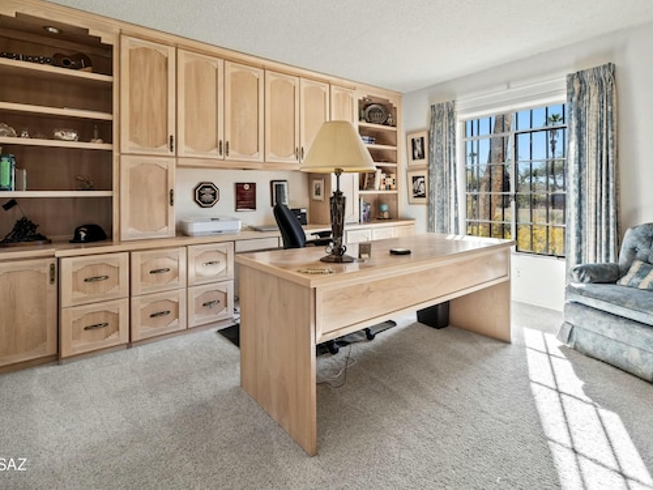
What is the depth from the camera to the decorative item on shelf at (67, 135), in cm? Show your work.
Edges: (53, 133), (78, 135)
Real size parallel to the image plane ≈ 19.5 cm
Apparent size = √((78 − 53)² + (135 − 133)²) = 25 px
Focal length ≈ 370 px
Distance from the camera = focal length × real size ÷ apparent size = 370 × 19.5 ÷ 25 = 288.6 cm
